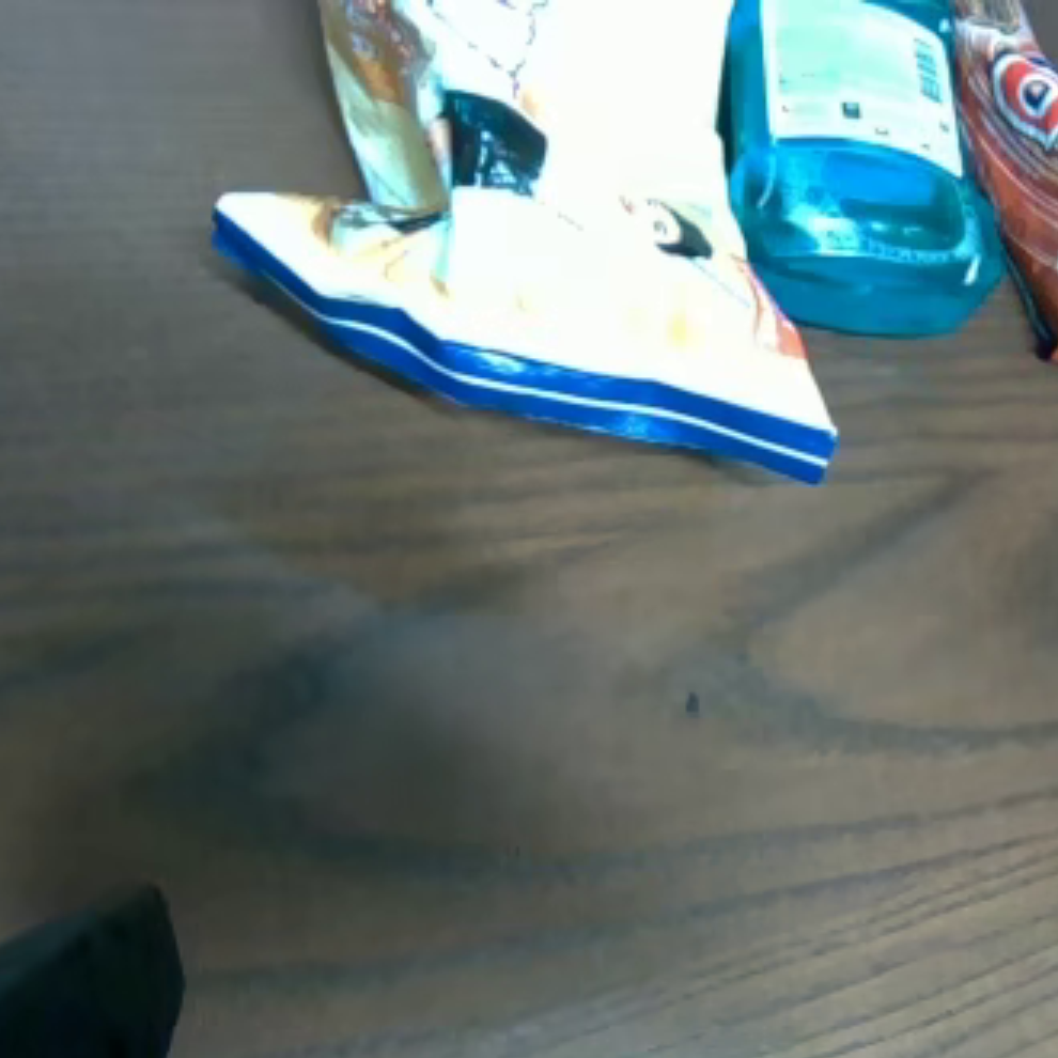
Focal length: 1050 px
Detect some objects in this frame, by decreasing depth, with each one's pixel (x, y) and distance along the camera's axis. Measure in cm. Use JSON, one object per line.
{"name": "blue bottle", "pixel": [857, 203], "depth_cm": 27.1}
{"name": "white blue plastic bag", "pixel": [549, 232], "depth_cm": 22.7}

